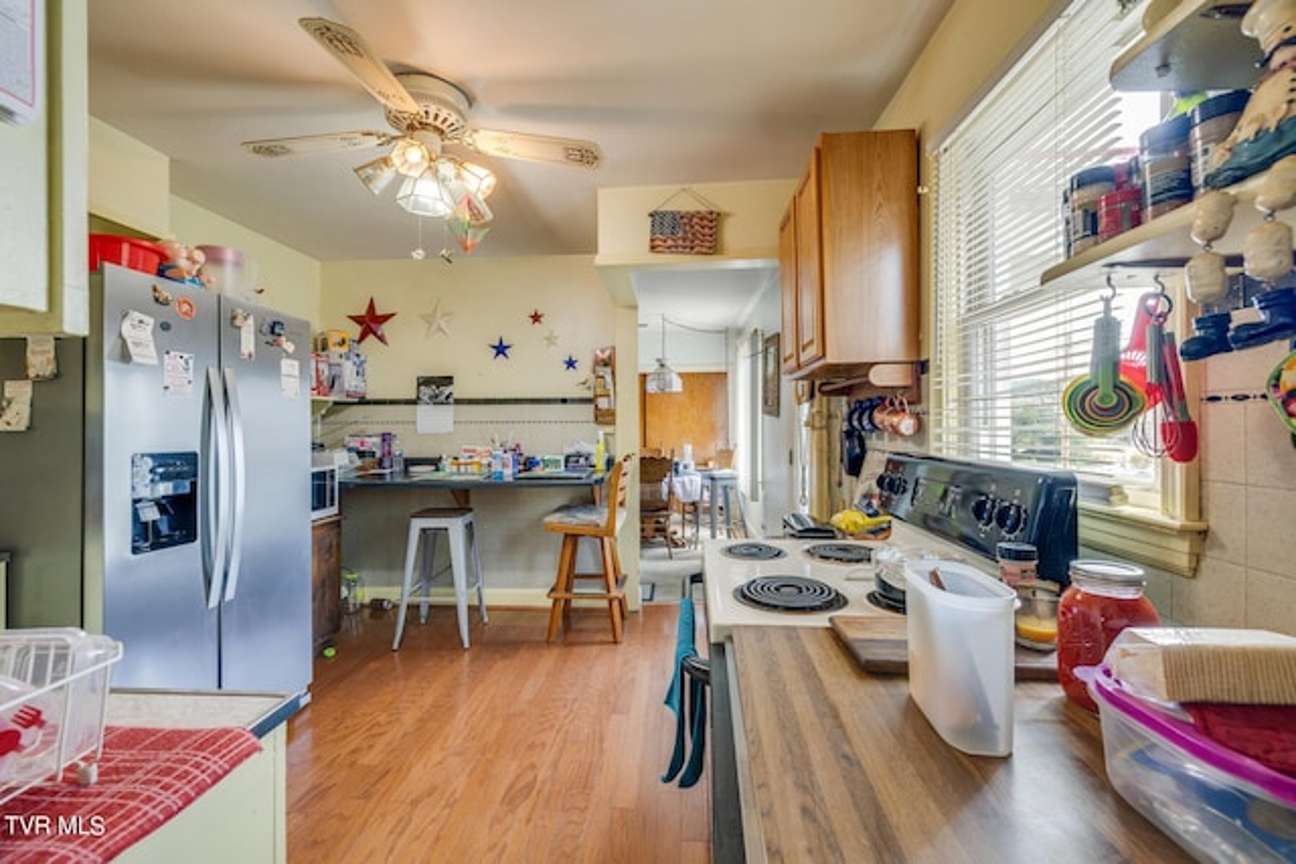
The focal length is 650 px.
Could you tell me the width of the glass jar with lid at x=1098, y=618 in centimetres? Leave out the unit. -> 11.9
What's the real length of the stove burner coil at x=790, y=595, longest dimension in centimetres? Leave out the unit. -> 20.6
camera to the stove burner coil at x=790, y=595 distance pls
(Unit: centimetres) Leave out the unit. -> 120.0
The glass jar with lid at x=1098, y=618 — how long is it in centimetres? Leave out the unit. -> 17.6
What is the true length of the plastic storage bin at x=962, y=654, not its size in pixels in centimetres? Leave out the unit. -> 22.3
Depth estimate for the plastic storage bin at x=962, y=654, please. (Unit: centimetres) Leave out the unit. -> 73.3
